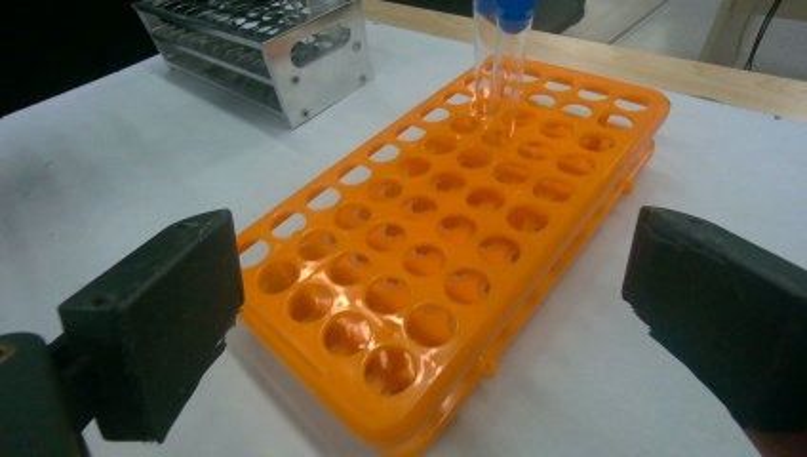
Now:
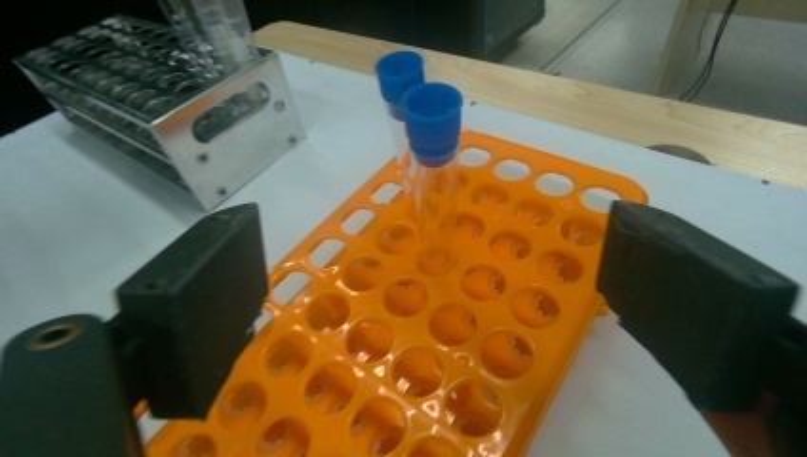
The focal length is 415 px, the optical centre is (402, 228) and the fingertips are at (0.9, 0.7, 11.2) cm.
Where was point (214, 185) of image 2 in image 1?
[300, 106]
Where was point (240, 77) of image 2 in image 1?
[331, 14]
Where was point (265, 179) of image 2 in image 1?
[339, 108]
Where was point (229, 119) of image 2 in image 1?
[317, 51]
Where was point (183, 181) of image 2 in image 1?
[276, 100]
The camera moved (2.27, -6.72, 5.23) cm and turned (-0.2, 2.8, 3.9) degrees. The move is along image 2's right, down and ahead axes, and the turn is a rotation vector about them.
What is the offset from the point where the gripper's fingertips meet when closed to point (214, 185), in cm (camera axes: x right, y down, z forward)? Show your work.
Same point in image 1: (300, 106)
Lens distortion: small
Corrected for the turn = (300, 106) rotated by (0.2, -2.8, -3.9) degrees = (270, 111)
Disparity in y = 111 - 185 = -74 px
Pixels from centre = 111 - 228 = -117 px
Depth = (focal length × move down - pixels from centre × move ahead) / disparity = (415 × (-6.72) - (-117) × 5.23) / (-74) = (-2788.8 - (-611.91)) / (-74) = -2176.89 / (-74) = 29.4 cm
Right of the camera = (x - centre x) × depth / focal length = (214 - 402) × 29.4 / 415 = -13.3 cm
Down from the camera = (y - centre y) × depth / focal length = (185 - 228) × 29.4 / 415 = -3.0 cm
Offset = (right, down, depth) - fingertips = (-13.3, -3.0, 29.4) - (0.9, 0.7, 11.2) = (-14.2, -3.7, 18.2) cm
Would closing now pinch that exact spot? no
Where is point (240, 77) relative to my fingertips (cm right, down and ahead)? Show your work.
Same point in image 1: (331, 14)
Lens distortion: small
Corrected for the turn = (331, 14) rotated by (0.2, -2.8, -3.9) degrees = (295, 16)
Disparity in y = 16 - 77 = -61 px
Pixels from centre = 16 - 228 = -212 px
Depth = (focal length × move down - pixels from centre × move ahead) / disparity = (415 × (-6.72) - (-212) × 5.23) / (-61) = (-2788.8 - (-1108.76)) / (-61) = -1680.04 / (-61) = 27.5 cm
Right of the camera = (x - centre x) × depth / focal length = (240 - 402) × 27.5 / 415 = -10.7 cm
Down from the camera = (y - centre y) × depth / focal length = (77 - 228) × 27.5 / 415 = -10.0 cm
Offset = (right, down, depth) - fingertips = (-10.7, -10.0, 27.5) - (0.9, 0.7, 11.2) = (-11.6, -10.7, 16.3) cm
Would closing now pinch that exact spot? no
